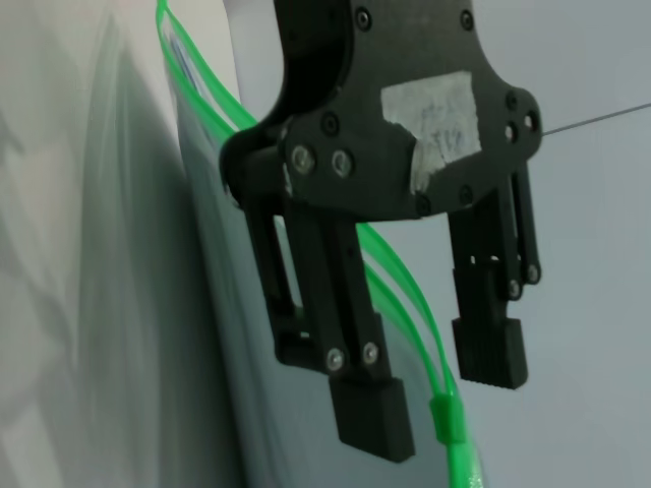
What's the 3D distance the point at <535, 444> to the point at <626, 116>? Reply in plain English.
The distance of the point at <535, 444> from the point at <626, 116> is about 0.273 m.
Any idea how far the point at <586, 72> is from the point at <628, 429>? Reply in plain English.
Measured in 3D, the distance from the point at <586, 72> to the point at <628, 429> is 0.290 m.
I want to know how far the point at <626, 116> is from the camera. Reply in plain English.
The point at <626, 116> appears at a camera distance of 0.508 m.
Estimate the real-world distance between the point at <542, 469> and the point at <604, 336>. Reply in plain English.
From the point at <542, 469> to the point at <604, 336> it is 0.111 m.
